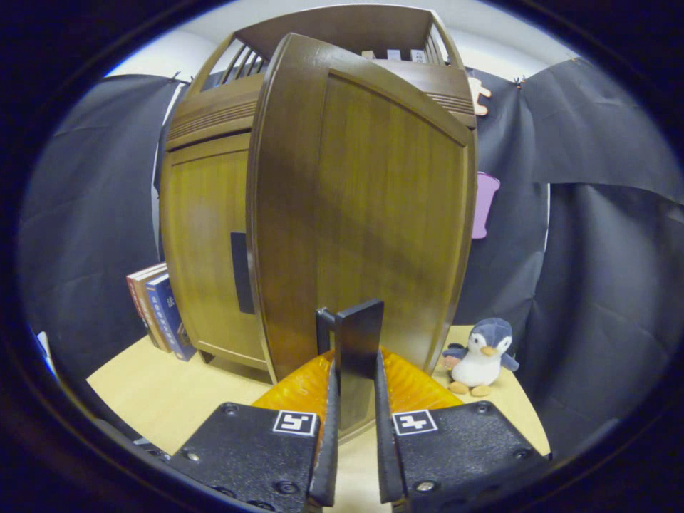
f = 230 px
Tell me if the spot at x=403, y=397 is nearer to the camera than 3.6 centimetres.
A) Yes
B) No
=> B) No
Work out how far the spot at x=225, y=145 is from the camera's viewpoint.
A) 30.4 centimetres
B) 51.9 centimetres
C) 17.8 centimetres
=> A) 30.4 centimetres
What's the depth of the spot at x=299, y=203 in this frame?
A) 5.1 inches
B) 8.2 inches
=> A) 5.1 inches
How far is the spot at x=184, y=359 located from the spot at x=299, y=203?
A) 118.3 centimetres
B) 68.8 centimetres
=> B) 68.8 centimetres
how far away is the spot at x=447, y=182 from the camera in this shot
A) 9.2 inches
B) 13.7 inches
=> A) 9.2 inches
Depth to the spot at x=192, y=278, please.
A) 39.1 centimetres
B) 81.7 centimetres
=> A) 39.1 centimetres
